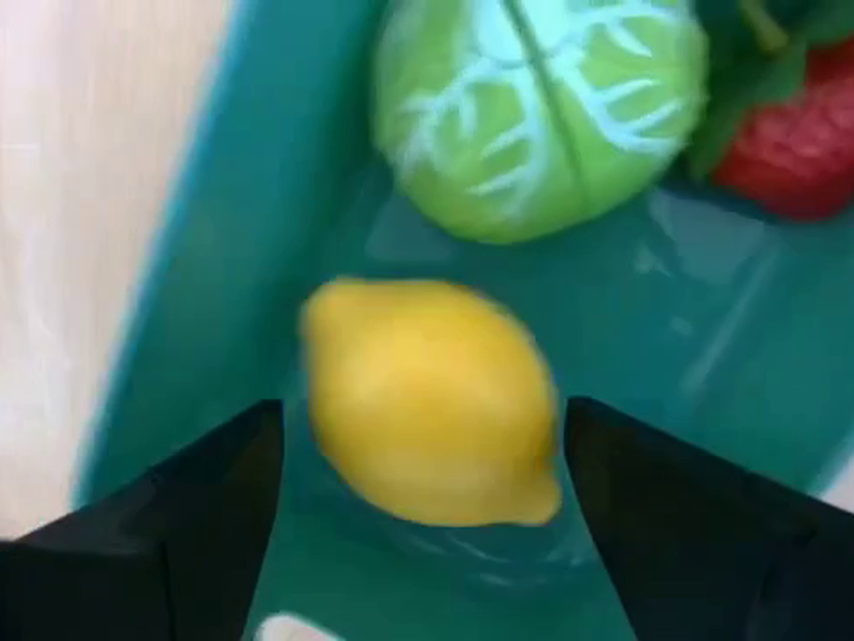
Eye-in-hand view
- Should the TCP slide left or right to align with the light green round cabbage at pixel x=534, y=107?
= right
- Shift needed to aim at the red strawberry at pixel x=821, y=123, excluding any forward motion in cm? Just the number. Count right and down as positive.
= [+6.3, -5.4]
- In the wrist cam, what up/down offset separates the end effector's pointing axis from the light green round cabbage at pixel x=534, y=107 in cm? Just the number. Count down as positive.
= -5.6
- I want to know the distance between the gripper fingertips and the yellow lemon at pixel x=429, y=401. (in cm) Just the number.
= 1.4
